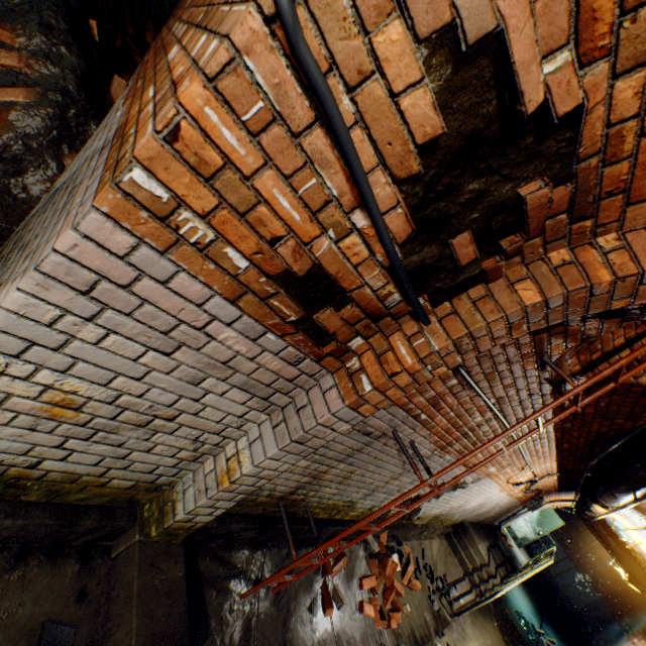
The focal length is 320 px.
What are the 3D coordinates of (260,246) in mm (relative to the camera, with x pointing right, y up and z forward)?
(-214, 263, 1113)

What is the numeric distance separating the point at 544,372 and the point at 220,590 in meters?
3.14

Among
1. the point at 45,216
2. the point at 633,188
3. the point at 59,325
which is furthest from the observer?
the point at 45,216

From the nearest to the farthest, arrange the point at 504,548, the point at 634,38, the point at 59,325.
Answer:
1. the point at 634,38
2. the point at 59,325
3. the point at 504,548

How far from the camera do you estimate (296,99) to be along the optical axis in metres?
0.86

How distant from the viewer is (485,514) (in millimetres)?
9164

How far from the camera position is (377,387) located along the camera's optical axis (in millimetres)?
1668

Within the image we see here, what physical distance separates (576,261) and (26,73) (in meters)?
3.24

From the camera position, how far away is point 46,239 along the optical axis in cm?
110

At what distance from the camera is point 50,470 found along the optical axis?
5.21 feet

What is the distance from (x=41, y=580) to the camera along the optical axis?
1.73 m

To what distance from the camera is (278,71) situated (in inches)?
31.9

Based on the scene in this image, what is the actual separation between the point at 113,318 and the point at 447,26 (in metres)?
1.31

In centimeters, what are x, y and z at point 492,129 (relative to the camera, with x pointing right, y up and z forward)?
(53, 61, 102)

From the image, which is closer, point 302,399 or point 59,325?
point 59,325

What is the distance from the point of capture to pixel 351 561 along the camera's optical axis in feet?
14.0

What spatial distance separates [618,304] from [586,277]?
0.26m

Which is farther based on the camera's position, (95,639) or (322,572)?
(322,572)

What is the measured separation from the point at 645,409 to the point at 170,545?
4.28 metres

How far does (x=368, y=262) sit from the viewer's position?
134 cm

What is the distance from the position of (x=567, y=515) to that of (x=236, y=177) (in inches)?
977

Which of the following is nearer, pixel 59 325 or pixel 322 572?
pixel 59 325

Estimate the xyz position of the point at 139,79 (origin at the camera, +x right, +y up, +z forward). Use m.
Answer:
(-1.20, 1.59, 2.11)
